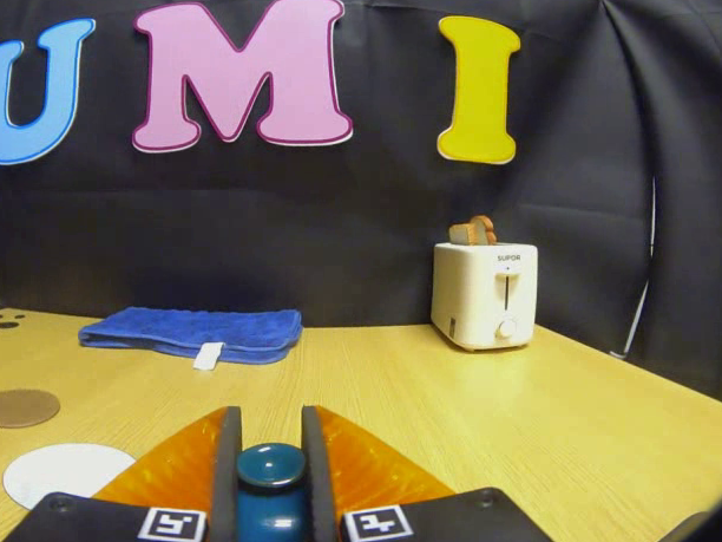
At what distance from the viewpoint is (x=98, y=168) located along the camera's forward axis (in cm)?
53.1

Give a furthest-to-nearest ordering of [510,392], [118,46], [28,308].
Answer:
[28,308]
[118,46]
[510,392]

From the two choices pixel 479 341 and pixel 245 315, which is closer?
pixel 479 341

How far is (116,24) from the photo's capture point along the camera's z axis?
0.440m

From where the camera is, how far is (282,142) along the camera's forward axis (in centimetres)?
58.2

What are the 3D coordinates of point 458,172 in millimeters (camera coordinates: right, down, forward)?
(183, -194, 649)

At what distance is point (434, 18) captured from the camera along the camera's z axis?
20.92 inches

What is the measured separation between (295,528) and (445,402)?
1.078ft

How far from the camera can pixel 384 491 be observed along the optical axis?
0.271 feet

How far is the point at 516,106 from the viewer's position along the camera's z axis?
0.599 meters

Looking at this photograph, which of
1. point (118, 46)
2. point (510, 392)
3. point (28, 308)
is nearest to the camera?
point (510, 392)

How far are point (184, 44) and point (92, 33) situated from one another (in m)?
0.206

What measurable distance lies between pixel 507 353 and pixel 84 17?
1.007 meters

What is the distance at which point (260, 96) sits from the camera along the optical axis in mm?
548

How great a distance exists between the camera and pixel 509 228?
0.689m

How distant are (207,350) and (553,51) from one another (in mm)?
882

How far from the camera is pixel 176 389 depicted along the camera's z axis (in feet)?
1.252

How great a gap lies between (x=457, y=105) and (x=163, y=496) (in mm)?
688

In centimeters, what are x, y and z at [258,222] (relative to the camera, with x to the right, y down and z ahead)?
(-17.4, -9.5, 62.7)

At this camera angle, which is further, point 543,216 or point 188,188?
point 543,216

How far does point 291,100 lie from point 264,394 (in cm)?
50.5

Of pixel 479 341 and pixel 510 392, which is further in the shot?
pixel 479 341

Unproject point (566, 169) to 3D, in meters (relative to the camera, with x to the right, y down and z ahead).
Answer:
(0.408, -0.203, 0.625)
